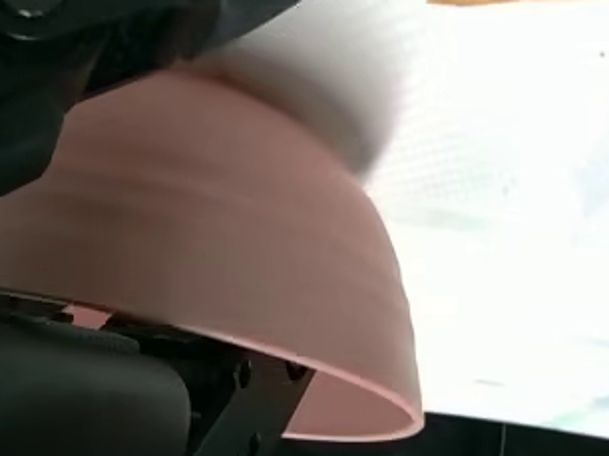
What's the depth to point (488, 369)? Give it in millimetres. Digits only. 402
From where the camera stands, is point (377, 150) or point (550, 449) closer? point (377, 150)
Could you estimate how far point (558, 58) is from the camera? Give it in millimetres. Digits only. 153
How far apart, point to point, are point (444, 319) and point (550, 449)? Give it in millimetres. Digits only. 503
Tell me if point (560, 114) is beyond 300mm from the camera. nope
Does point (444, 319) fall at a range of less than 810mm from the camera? yep
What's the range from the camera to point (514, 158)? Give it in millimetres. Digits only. 194
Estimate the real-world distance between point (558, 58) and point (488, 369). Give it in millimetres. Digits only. 271
